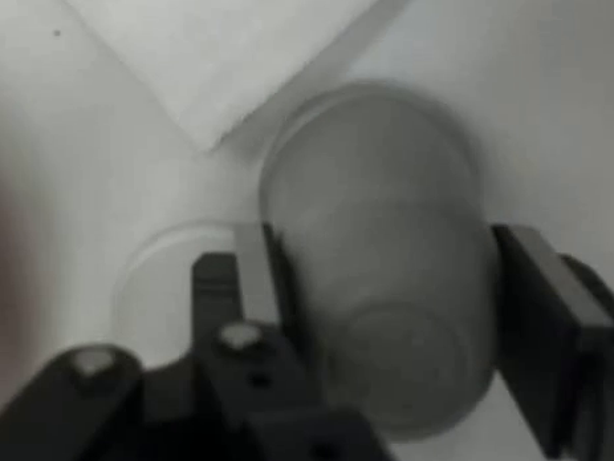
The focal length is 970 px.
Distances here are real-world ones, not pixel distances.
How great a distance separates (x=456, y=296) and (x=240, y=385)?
1.68 inches

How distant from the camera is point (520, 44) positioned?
20.0cm

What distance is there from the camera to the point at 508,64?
0.201 metres

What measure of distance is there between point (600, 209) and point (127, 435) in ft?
0.433

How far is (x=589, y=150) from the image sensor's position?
8.19 inches

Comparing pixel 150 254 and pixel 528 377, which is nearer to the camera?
pixel 528 377

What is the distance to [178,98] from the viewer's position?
195mm

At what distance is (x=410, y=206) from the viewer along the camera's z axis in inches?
6.21

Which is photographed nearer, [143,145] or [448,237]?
[448,237]

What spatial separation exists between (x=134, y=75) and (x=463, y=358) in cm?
9.4

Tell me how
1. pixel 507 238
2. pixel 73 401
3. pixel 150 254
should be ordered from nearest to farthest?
pixel 73 401 < pixel 507 238 < pixel 150 254

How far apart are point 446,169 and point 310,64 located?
4.3 centimetres

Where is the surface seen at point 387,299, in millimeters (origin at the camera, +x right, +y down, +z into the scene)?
(12, 10, 146)

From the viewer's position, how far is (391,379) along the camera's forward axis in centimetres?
15.0

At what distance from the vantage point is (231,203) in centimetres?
21.4

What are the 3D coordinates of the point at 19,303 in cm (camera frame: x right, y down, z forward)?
(-6.8, 1.7, 22.4)

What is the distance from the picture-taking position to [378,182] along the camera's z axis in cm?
16.4

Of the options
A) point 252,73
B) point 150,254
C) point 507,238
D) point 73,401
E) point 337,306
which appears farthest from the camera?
point 150,254

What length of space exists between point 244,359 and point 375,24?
0.314 ft

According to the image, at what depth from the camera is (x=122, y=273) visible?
22.1cm

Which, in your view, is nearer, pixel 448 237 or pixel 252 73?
pixel 448 237

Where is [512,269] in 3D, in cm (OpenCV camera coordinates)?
(3.3, 0.6, 16.2)

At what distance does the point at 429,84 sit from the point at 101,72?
69 millimetres
